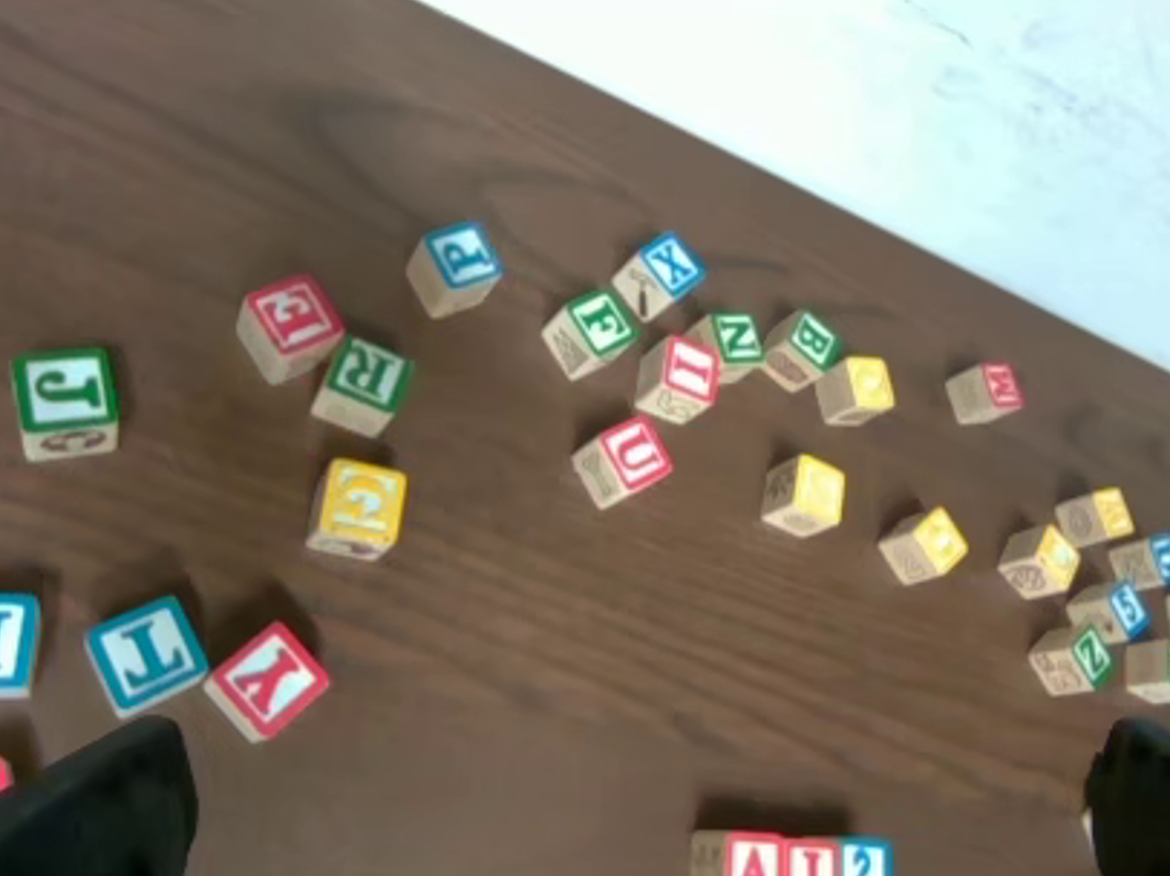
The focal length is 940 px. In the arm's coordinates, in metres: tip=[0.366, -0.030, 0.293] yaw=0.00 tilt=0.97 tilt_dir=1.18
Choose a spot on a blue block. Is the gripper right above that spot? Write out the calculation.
Blue block: at (145, 646)
Going straight down, the gripper lands at: (223, 820)
Offset right in the image ≈ -0.037 m
Offset up in the image ≈ 0.053 m
Image right, in the arm's axes = (cos(yaw), sin(yaw)) = (cos(0.00), sin(0.00)) = (1.000, 0.000)
Image up, in the arm's axes = (-sin(yaw), cos(yaw)) = (0.000, 1.000)
Move = offset right × image right + offset up × image up = -0.037 × (1.000, 0.000) + 0.053 × (0.000, 1.000) = (-0.037, 0.053) m
New position = tip + move = (0.366, -0.030) + (-0.037, 0.053) = (0.329, 0.023) m
Distance to move = √((-0.037)² + 0.053²) = 0.065 m
Lined up (within 0.02 m)? 0.065 ≥ 0.02, so no
